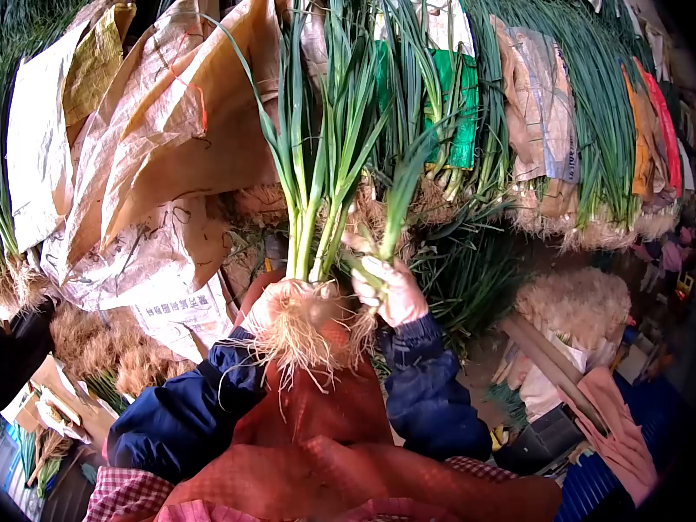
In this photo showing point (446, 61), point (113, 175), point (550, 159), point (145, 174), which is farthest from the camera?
point (550, 159)

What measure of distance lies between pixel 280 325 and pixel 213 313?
943 mm

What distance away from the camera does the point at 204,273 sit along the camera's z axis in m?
0.456

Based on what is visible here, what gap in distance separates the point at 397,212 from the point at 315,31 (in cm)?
40.5

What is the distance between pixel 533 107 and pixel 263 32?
703mm

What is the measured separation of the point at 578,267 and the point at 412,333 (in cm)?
198.0

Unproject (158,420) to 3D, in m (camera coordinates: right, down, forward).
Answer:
(-0.194, 0.174, 0.191)

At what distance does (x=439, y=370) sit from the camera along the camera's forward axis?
1.015 ft

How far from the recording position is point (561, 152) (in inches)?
19.45

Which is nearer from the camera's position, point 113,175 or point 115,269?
point 113,175

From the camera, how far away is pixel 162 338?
1032 mm

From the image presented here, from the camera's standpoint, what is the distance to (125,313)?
99.3 cm

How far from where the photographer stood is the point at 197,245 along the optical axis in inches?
17.71

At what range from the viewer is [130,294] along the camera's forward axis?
37.31 inches

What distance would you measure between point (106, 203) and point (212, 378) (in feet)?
0.843

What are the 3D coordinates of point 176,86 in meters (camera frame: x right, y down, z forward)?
(-0.265, -0.273, 0.287)

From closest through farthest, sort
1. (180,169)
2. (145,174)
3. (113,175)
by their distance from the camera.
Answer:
(113,175) → (145,174) → (180,169)

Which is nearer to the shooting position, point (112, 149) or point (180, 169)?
point (112, 149)

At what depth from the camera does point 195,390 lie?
0.239 metres

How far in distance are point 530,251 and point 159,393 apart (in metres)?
1.634

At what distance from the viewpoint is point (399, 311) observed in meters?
0.334

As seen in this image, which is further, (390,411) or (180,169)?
(180,169)

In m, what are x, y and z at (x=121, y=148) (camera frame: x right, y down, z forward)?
(-0.304, -0.149, 0.238)
